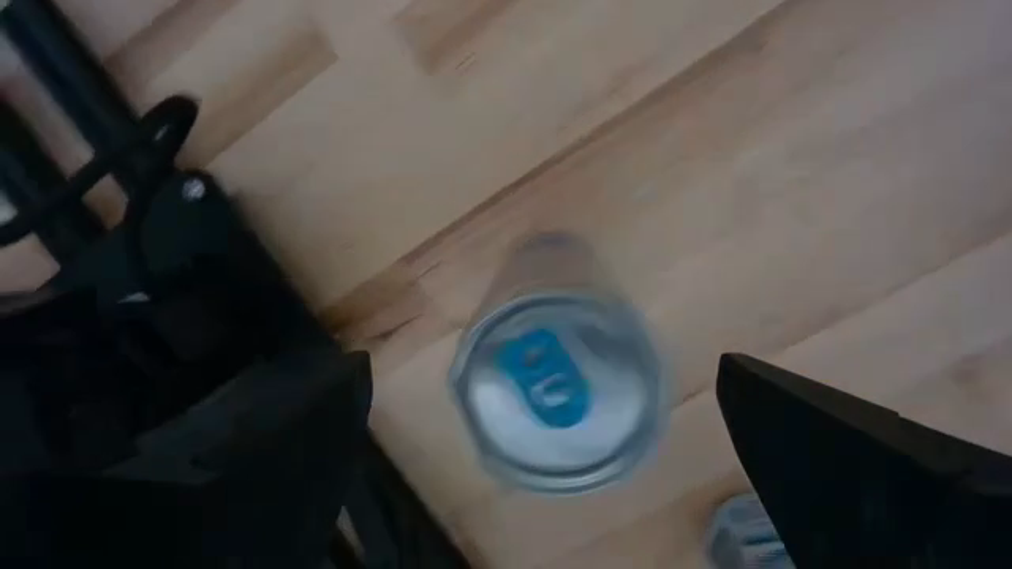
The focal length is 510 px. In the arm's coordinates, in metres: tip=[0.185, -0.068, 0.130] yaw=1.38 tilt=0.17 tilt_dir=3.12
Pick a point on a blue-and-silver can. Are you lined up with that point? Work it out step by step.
Blue-and-silver can: at (554, 388)
Spot straight below the gripper: (554, 365)
Gap right in the picture ≈ 0.000 m
Gap up in the picture ≈ -0.005 m
Picture right, in the arm's axes = (cos(yaw), sin(yaw)) = (cos(1.38), sin(1.38)) = (0.190, 0.982)
Picture up, in the arm's axes = (-sin(yaw), cos(yaw)) = (-0.982, 0.190)
Move = gap right × picture right + gap up × picture up = 0.000 × (0.190, 0.982) + (-0.005) × (-0.982, 0.190) = (0.005, -0.001) m
New position = tip + move = (0.185, -0.068) + (0.005, -0.001) = (0.190, -0.069) m
Length of the move = √(0.005² + (-0.001)²) = 0.005 m
Lined up (within 0.02 m)? 0.005 < 0.02, so yes
